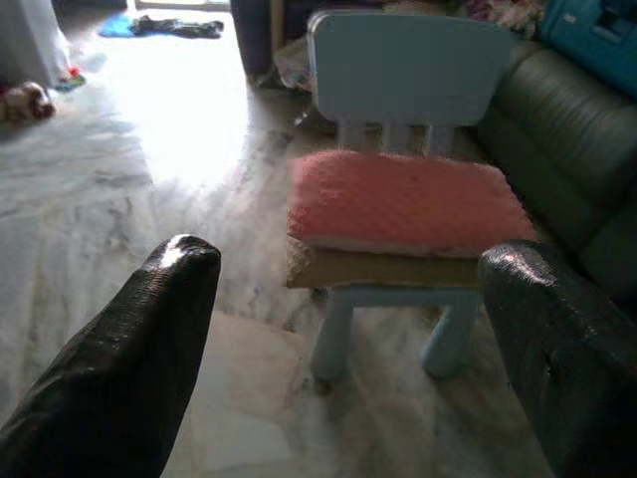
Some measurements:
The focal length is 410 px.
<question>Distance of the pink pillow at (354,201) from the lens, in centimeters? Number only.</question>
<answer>67</answer>
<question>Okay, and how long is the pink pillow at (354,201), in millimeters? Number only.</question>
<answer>409</answer>
